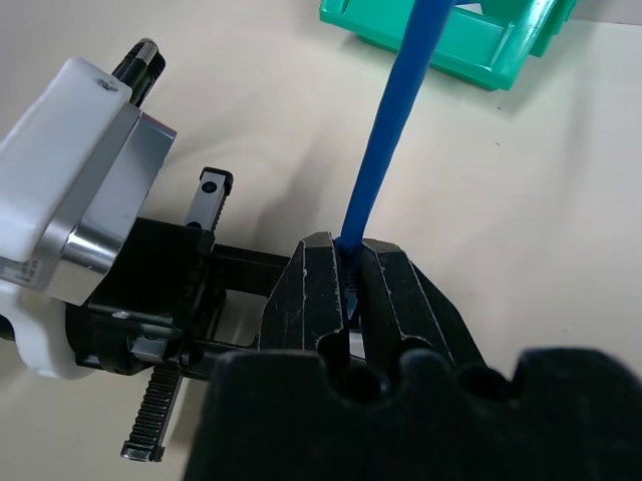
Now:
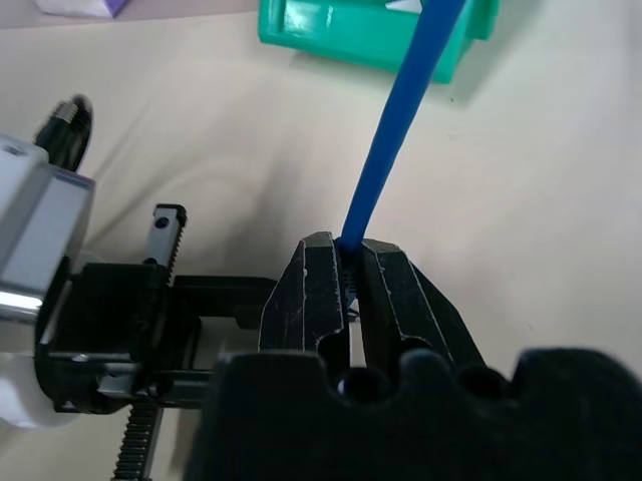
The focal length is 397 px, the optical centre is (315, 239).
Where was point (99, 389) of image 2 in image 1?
[132, 350]
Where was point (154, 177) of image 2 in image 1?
[187, 142]
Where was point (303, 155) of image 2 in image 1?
[344, 142]
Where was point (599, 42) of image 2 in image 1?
out of view
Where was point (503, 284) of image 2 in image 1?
[535, 296]
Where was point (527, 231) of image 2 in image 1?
[563, 249]
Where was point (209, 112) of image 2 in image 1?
[248, 84]
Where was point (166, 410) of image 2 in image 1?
[183, 379]
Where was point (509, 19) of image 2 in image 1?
[563, 37]
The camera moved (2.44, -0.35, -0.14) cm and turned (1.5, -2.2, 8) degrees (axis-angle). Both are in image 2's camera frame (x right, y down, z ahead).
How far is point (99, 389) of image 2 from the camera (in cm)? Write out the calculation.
Match in image 1: (132, 350)
Lens distortion: small
Corrected for the turn = (132, 350) rotated by (-1.5, 2.2, -8) degrees = (166, 383)
Disparity in x = 166 - 99 = 67 px
Pixels from centre = 166 - 315 = -149 px
Depth = (focal length * move right - pixels from centre * move ahead) / disparity = (397 * 2.44 - (-149) * (-0.14)) / 67 = (968.68 - 20.86) / 67 = 947.82 / 67 = 14.1 cm
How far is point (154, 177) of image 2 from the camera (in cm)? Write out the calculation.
Match in image 1: (187, 142)
Lens distortion: small
Corrected for the turn = (187, 142) rotated by (-1.5, 2.2, -8) degrees = (193, 171)
Disparity in x = 193 - 154 = 39 px
Pixels from centre = 193 - 315 = -122 px
Depth = (focal length * move right - pixels from centre * move ahead) / disparity = (397 * 2.44 - (-122) * (-0.14)) / 39 = (968.68 - 17.08) / 39 = 951.6 / 39 = 24.4 cm
